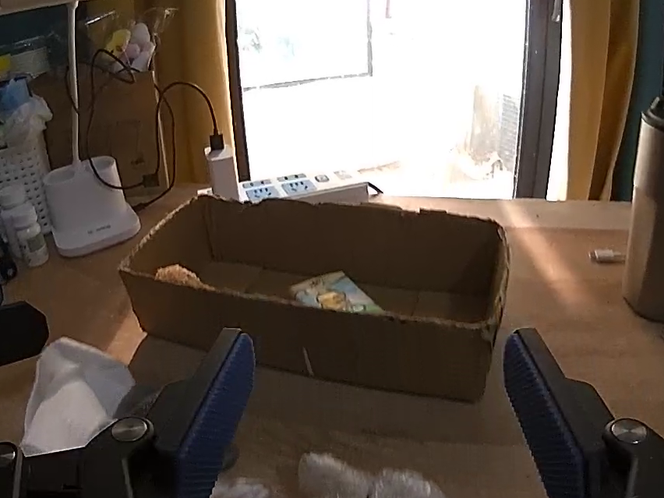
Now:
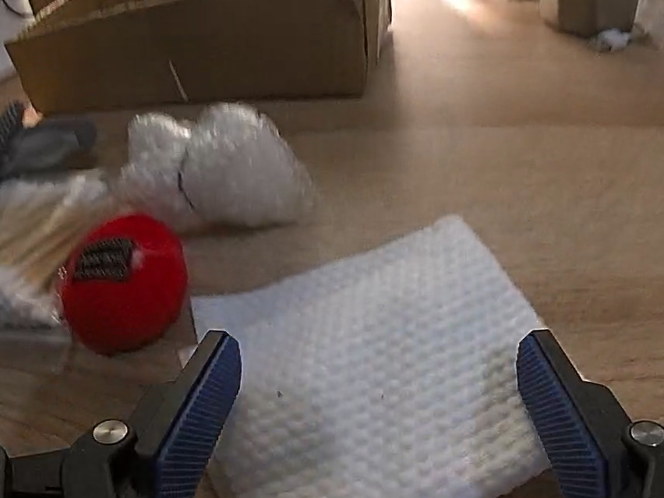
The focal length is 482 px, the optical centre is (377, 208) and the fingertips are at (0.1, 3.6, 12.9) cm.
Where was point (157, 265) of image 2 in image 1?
out of view
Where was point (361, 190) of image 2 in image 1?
out of view
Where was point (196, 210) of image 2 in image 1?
out of view
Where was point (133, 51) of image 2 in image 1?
[267, 329]
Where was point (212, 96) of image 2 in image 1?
[341, 379]
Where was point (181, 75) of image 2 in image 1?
[312, 359]
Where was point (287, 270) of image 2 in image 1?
out of view
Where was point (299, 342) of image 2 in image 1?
out of view
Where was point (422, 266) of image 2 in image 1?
out of view
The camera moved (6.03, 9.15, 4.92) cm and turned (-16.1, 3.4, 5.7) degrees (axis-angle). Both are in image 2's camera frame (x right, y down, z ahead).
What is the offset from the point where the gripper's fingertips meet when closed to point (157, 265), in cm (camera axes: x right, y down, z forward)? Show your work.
Same point in image 1: out of view, so can't triangulate
Estimated depth ≈ 14.0 cm
Right of the camera ≈ -6.9 cm
Down from the camera ≈ 1.8 cm
From the fingertips = (right, down, depth) − fingertips = (-6.9, 1.8, 14.0) − (0.1, 3.6, 12.9) = (-7.0, -1.8, 1.1) cm
Would the fingertips close on that exact spot? no
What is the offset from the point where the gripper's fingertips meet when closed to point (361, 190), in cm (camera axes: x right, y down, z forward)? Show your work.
Same point in image 1: out of view, so can't triangulate
Estimated depth ≈ 19.5 cm
Right of the camera = (x − centre x) × depth / focal length = (361 − 377) × 19.5 / 482 = -0.6 cm
Down from the camera = (y − centre y) × depth / focal length = (190 − 208) × 19.5 / 482 = -0.7 cm
From the fingertips = (right, down, depth) − fingertips = (-0.6, -0.7, 19.5) − (0.1, 3.6, 12.9) = (-0.7, -4.3, 6.6) cm
Would the fingertips close on that exact spot? no
